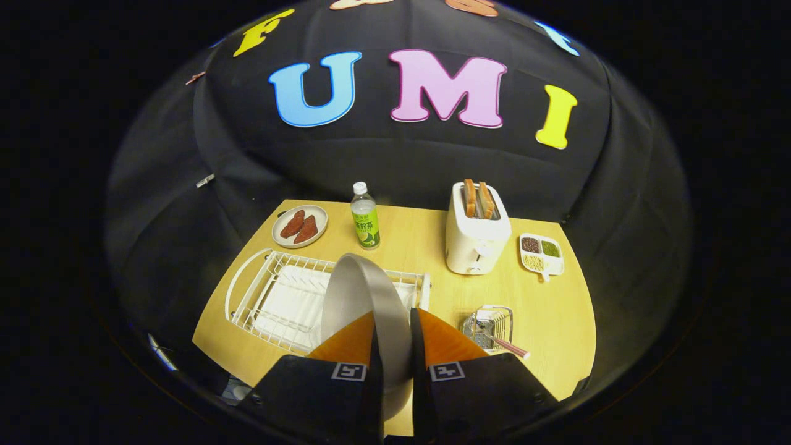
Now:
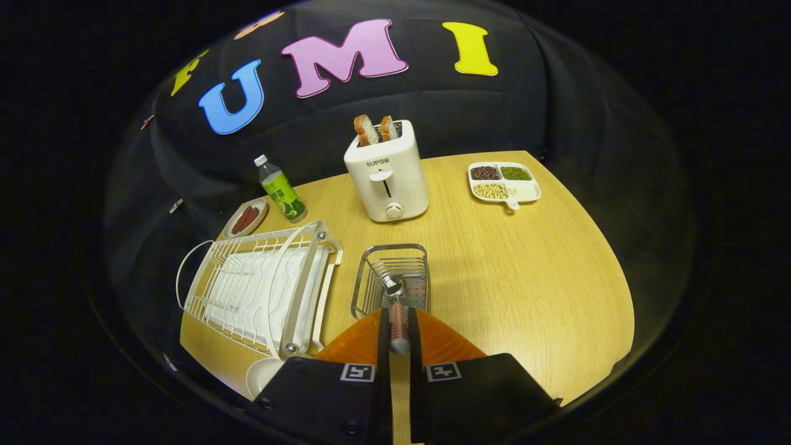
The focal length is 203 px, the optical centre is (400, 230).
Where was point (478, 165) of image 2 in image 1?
[527, 235]
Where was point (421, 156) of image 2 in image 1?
hidden
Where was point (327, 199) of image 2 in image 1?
[399, 233]
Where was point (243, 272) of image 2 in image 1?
[311, 290]
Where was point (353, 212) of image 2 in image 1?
[430, 256]
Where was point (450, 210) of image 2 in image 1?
[505, 272]
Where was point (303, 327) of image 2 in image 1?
hidden
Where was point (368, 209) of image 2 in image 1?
[452, 262]
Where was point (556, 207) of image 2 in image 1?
[570, 281]
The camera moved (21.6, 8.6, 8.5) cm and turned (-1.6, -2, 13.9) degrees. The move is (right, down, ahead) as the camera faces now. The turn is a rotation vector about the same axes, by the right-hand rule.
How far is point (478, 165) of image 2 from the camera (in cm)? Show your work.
Match in image 1: (527, 235)
Lens distortion: too large to triangulate
Depth ~ 44.9 cm
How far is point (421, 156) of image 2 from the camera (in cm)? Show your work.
Match in image 1: hidden, so can't triangulate
Depth ~ 65.4 cm
